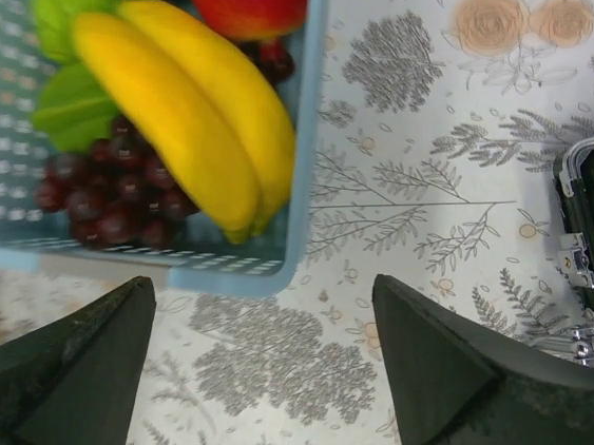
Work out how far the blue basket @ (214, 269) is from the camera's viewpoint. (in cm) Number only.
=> 23.0
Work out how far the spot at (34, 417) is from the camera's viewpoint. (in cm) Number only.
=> 7.1
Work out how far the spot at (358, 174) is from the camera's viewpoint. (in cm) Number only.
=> 29.5
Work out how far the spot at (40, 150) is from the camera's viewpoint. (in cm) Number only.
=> 30.9
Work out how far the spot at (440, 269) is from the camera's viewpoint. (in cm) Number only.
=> 28.4
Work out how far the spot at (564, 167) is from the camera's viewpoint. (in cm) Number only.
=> 24.5
